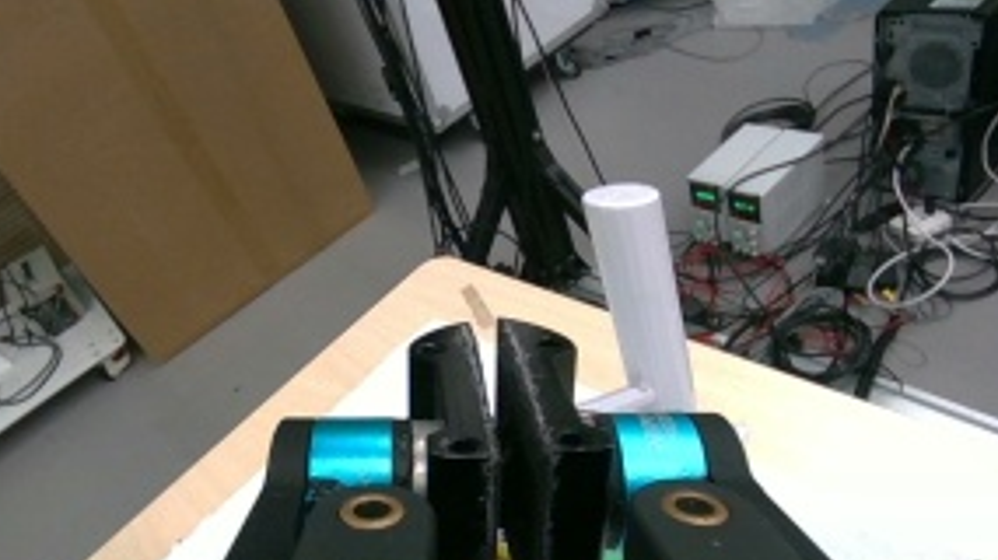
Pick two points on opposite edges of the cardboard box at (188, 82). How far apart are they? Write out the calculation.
Real size: about 69.5 cm
Opposite edges: (26, 201), (280, 15)
Size in pixels = sqrt((280 - 26)^2 + (201 - 15)^2) = 315 px
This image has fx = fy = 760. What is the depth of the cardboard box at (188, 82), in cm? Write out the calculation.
Depth = focal length * real size / size in pixels = 760 * 69.5 / 315 = 167.7 cm
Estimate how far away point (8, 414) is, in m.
1.828
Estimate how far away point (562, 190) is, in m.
1.417
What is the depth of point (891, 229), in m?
1.361
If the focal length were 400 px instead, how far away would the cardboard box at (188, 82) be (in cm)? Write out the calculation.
Depth = focal length * real size / size in pixels = 400 * 69.5 / 315 = 88.3 cm
